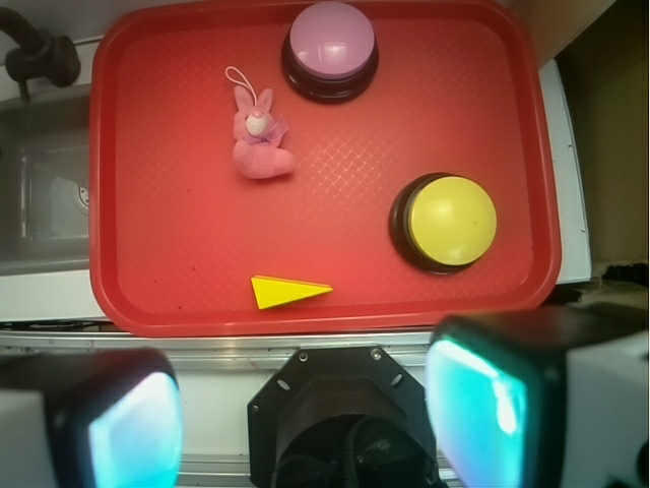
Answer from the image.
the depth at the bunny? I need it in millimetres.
Approximately 288 mm
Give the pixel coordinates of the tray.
(143, 255)
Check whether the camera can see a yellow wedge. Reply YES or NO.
YES
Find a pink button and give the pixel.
(330, 43)
